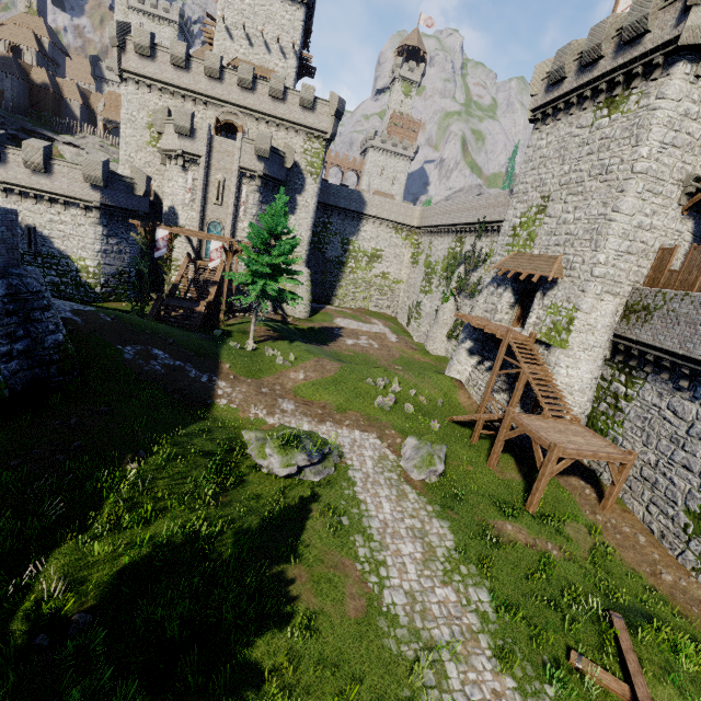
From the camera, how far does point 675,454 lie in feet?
47.8

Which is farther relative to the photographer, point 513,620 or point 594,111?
point 594,111

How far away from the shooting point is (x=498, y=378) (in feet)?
77.9

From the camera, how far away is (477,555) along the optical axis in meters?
12.0

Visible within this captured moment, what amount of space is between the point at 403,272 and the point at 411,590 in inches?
1800

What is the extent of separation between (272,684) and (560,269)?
71.6ft

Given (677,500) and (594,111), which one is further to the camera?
(594,111)

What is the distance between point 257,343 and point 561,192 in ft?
74.6

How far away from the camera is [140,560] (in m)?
8.48

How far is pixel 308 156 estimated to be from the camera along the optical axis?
37469mm

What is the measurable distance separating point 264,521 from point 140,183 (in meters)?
31.6

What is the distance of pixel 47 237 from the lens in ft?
95.3

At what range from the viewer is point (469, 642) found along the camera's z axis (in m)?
9.21

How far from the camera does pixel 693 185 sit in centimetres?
1680

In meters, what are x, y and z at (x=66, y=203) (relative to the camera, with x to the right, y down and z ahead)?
(-23.18, -12.01, 28.58)

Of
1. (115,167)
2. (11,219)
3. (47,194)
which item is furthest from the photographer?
(115,167)

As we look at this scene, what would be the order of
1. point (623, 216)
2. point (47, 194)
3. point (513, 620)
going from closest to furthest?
point (513, 620), point (623, 216), point (47, 194)

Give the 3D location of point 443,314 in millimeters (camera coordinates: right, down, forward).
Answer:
(9828, -3780, 37219)

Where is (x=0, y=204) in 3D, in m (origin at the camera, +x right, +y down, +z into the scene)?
(-27.75, -11.60, 27.80)

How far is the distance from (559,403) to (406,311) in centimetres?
3165

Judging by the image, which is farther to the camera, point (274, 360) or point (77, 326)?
point (274, 360)

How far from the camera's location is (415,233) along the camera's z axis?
1971 inches

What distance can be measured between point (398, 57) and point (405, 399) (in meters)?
85.0
